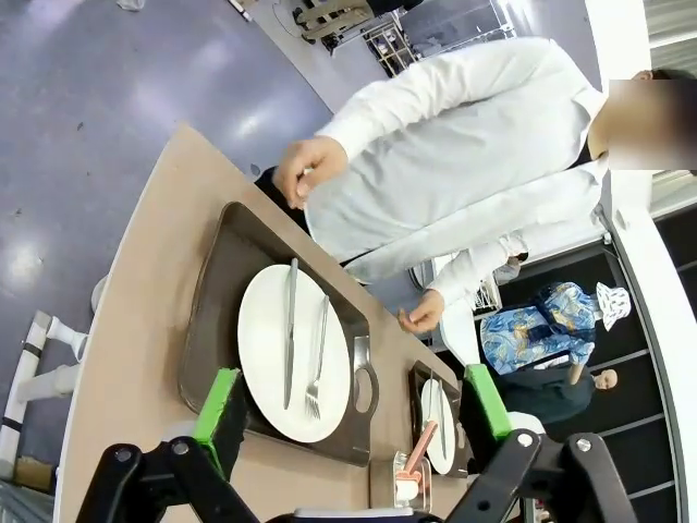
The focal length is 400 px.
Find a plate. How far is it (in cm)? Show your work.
Pixel: (265, 302)
Opposite edges: (276, 265), (311, 441)
Apparent size = √((311 − 276)² + (441 − 265)²) = 179 px
Physical size ≈ 25.2 cm
Distance = focal length × physical size ÷ apparent size = 400 × 25.2 ÷ 179 = 56.3 cm
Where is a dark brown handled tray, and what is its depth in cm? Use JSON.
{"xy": [245, 245], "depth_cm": 54.2}
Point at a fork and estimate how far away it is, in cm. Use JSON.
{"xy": [313, 389], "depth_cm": 56.1}
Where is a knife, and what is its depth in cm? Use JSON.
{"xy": [294, 264], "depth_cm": 58.5}
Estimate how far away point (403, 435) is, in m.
0.81
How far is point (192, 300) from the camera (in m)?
0.43
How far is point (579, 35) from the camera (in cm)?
264.2
